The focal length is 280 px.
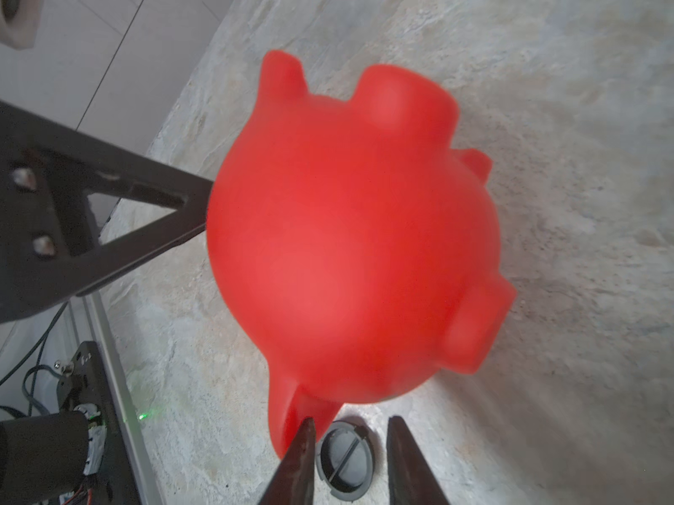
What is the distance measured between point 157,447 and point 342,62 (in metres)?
0.332

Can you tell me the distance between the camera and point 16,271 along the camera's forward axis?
9.7cm

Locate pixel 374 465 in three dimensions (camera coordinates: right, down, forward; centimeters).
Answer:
(2.0, 10.5, 14.4)

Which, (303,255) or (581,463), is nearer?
(303,255)

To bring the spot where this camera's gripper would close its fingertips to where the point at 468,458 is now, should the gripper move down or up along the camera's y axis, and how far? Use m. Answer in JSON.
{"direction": "down", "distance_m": 0.034}

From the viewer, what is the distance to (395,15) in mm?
215

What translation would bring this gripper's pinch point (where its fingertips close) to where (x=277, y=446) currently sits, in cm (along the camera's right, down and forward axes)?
(-2.6, 0.9, 0.7)

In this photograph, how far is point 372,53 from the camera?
21.9cm

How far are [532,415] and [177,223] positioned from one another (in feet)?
0.599

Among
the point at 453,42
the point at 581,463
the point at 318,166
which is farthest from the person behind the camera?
the point at 453,42

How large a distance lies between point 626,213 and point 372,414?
150 millimetres

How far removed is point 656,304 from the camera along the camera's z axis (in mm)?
106

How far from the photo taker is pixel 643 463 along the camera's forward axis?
97 millimetres

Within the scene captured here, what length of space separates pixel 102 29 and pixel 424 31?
0.405 m

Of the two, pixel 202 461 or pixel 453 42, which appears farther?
pixel 202 461

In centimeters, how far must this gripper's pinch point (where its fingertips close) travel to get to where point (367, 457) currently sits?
6.8

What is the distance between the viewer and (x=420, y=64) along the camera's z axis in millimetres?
194

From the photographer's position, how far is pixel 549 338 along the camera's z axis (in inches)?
4.76

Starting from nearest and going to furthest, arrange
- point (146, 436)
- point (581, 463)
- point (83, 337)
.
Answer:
point (581, 463) < point (146, 436) < point (83, 337)

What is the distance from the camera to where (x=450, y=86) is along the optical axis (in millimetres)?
177

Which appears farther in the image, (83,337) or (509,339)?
(83,337)

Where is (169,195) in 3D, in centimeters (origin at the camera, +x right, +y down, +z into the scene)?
(-7.8, -2.5, 14.0)

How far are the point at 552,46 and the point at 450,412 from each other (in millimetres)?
187

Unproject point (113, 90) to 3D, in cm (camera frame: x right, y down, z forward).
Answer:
(-29.9, -20.2, 40.9)

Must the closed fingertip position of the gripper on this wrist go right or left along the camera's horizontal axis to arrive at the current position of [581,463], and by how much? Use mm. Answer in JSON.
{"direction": "right", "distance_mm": 93}

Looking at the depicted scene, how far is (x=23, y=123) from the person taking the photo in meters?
0.102

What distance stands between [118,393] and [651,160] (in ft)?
1.373
